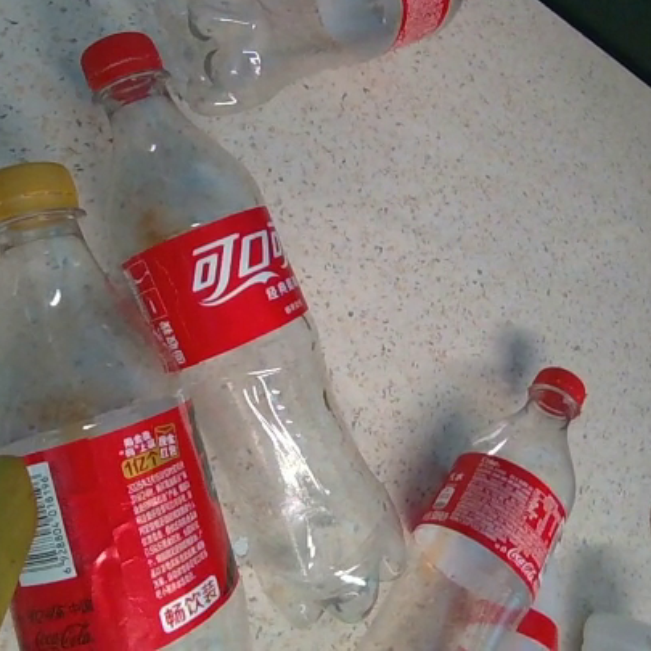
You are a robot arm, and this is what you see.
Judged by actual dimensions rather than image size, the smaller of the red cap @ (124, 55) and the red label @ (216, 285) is the red cap.
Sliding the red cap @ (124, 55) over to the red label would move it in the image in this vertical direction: down.
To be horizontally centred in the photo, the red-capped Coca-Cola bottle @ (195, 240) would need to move right.
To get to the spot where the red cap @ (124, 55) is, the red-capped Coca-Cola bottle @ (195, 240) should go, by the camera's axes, 1 inch left, 3 inches up and 1 inch forward.
